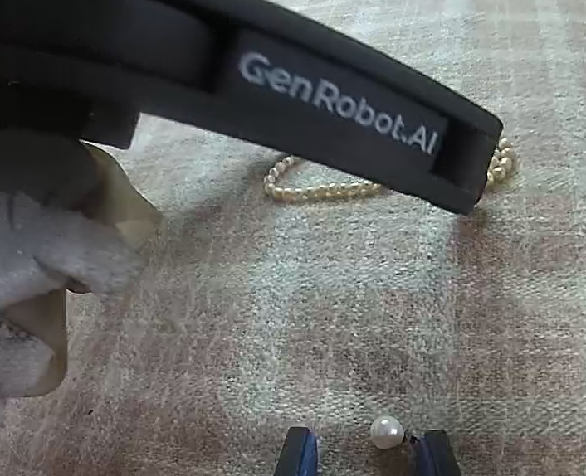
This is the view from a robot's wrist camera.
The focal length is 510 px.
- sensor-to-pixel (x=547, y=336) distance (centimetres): 12
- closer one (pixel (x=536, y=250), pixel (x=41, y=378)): pixel (x=41, y=378)
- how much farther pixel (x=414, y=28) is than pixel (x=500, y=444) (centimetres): 13
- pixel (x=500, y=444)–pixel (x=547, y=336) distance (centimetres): 3
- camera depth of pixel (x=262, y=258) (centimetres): 17
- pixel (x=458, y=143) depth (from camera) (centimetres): 8
